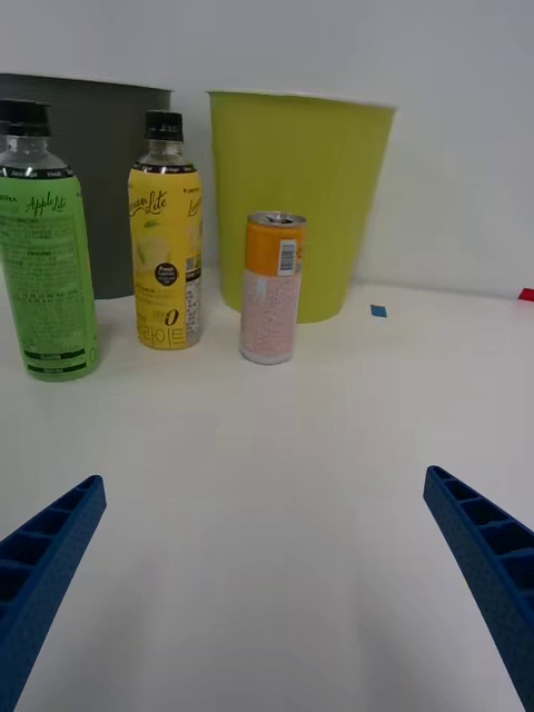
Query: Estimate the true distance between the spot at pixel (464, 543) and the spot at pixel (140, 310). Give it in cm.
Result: approx. 35.8 centimeters
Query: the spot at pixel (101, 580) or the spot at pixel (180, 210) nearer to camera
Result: the spot at pixel (101, 580)
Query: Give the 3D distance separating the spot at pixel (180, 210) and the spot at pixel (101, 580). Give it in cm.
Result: approx. 28.0 centimeters
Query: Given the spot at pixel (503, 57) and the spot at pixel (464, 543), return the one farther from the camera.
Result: the spot at pixel (503, 57)
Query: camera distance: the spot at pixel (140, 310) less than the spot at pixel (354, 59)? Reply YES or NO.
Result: YES
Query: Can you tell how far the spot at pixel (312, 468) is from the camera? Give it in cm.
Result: approx. 30.4 centimeters
